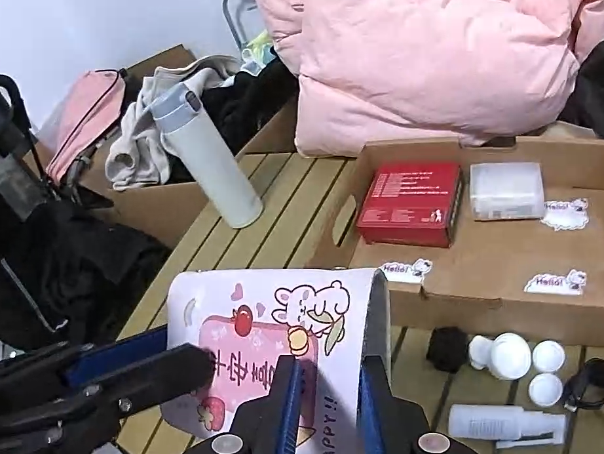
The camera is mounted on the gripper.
Q1. Does the width of the white bottle at pixel (x=188, y=132) exceed 3 cm?
A1. Yes.

Q2. What distance separates the box at pixel (x=483, y=281) from the camera? Give it in centimetres. Number only.
A2. 39.0

Q3. Estimate the distance between the camera and the white bottle at pixel (x=188, y=132). Give it in centimetres. Number only.
A3. 47.1

